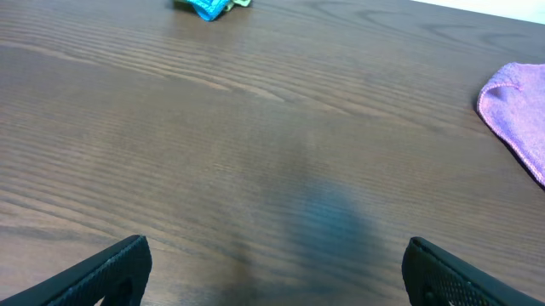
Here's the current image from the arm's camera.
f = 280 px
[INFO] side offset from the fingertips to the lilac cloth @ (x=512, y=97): 306 millimeters to the right
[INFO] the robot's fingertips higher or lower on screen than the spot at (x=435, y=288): higher
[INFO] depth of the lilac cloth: 353 millimeters
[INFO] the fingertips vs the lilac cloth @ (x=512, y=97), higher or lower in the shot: lower
